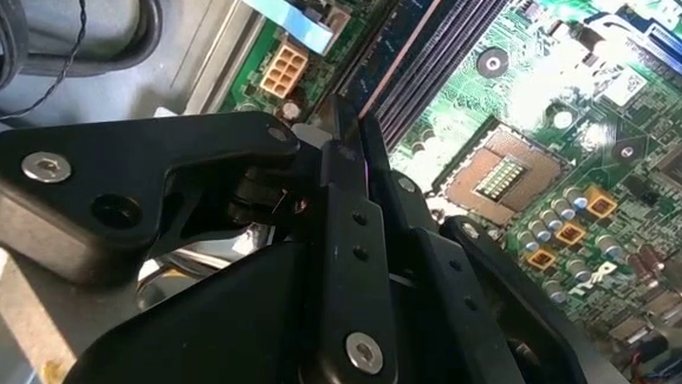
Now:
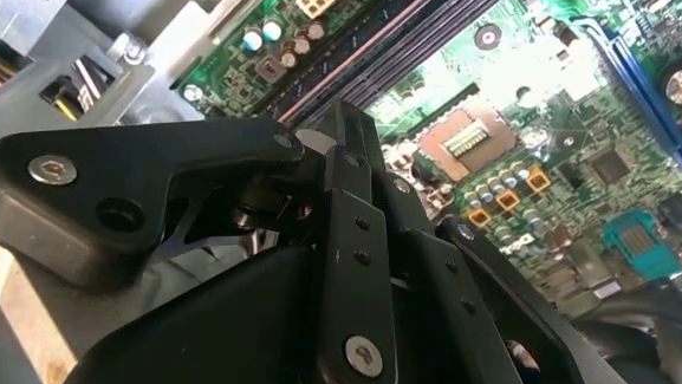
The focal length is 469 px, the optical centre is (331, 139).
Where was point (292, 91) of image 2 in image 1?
hidden
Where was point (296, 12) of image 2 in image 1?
[267, 93]
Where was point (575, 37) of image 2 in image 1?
[598, 38]
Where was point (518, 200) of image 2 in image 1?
[583, 230]
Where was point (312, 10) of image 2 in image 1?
[280, 89]
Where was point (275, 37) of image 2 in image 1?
hidden
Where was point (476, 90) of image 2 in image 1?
[496, 123]
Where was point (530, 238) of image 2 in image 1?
[611, 266]
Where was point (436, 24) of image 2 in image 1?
[425, 66]
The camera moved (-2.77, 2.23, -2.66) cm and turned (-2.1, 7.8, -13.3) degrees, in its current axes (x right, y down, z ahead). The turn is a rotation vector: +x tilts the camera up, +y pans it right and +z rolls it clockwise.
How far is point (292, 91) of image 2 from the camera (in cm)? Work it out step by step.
In image 1: hidden, so can't triangulate
Estimated depth ≈ 20.2 cm
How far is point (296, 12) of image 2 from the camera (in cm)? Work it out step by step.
In image 1: (267, 93)
Lens distortion: small
With the camera's turn undone = (267, 93) rotated by (2.1, -7.8, 13.3) degrees = (215, 53)
Parallax in x = 215 − 296 = -81 px
Pixels from centre = 215 − 331 = -116 px
Depth = (focal length × move right − pixels from centre × move ahead) / parallax = (469 × (-2.77) − (-116) × (-2.66)) / (-81) = (-1299.13 − 308.56) / (-81) = -1607.69 / (-81) = 19.8 cm
